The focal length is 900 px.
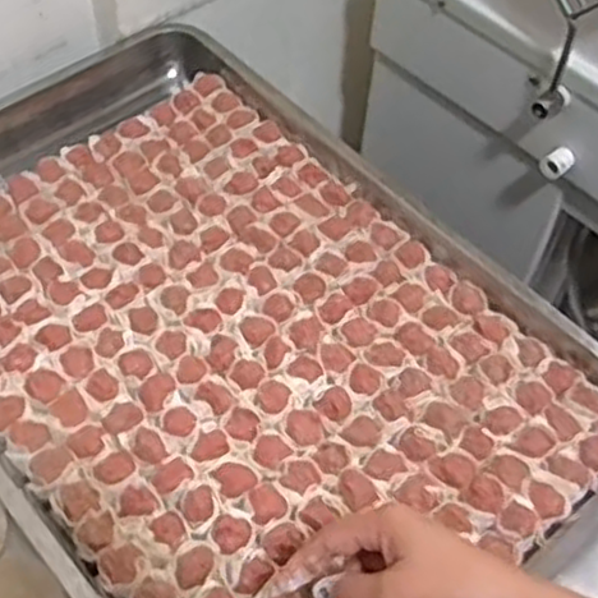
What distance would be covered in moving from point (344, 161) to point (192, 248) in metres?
0.16

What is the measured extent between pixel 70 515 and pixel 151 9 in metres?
0.48

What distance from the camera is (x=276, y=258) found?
2.370ft

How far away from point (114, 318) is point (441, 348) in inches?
9.74

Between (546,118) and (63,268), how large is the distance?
18.58 inches

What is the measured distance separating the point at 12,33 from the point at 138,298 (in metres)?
0.29

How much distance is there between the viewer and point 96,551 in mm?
575

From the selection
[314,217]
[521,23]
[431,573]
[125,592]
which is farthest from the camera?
[521,23]

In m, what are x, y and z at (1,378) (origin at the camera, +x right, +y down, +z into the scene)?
(-0.211, 0.056, 0.639)

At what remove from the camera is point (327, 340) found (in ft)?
2.23

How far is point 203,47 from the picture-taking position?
0.82 m

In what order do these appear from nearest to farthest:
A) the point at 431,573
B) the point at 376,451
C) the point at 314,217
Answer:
the point at 431,573, the point at 376,451, the point at 314,217

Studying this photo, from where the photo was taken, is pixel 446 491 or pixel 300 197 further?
pixel 300 197

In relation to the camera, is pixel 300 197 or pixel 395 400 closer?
pixel 395 400

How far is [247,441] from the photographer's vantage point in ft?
2.07

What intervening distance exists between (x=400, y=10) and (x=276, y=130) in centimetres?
23.8

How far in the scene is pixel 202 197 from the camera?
2.471 feet

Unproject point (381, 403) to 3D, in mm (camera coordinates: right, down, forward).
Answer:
(59, 74, 649)

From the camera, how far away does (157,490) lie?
60.2 cm

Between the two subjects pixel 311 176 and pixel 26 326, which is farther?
pixel 311 176

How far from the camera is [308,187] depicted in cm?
76.3

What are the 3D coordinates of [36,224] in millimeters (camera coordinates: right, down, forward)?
(-214, -62, 725)

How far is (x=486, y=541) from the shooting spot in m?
0.60
